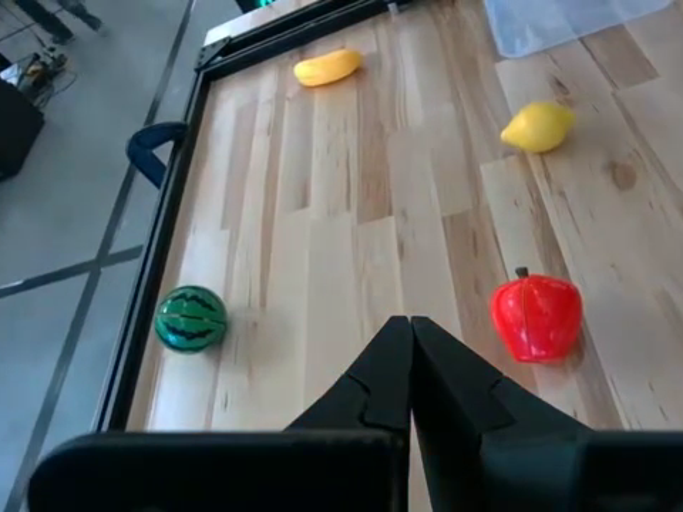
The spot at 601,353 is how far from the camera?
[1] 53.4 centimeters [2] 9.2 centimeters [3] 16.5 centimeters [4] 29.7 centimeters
[4] 29.7 centimeters
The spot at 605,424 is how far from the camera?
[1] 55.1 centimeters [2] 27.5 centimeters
[2] 27.5 centimeters
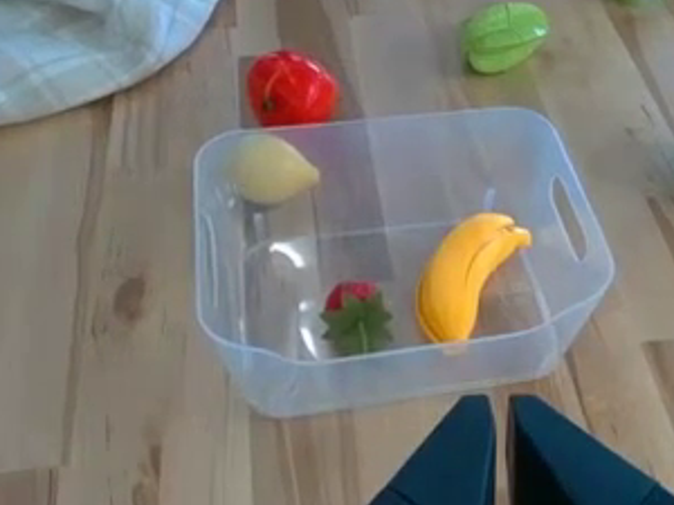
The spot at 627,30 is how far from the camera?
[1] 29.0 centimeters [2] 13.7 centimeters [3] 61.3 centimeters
[3] 61.3 centimeters
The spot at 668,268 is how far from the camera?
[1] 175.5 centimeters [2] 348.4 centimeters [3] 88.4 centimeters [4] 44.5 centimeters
[4] 44.5 centimeters
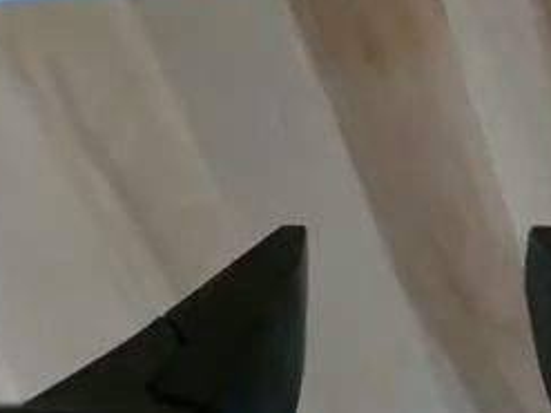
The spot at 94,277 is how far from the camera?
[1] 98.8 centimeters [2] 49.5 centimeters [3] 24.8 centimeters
[3] 24.8 centimeters
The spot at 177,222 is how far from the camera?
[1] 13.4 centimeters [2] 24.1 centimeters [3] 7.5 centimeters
[2] 24.1 centimeters
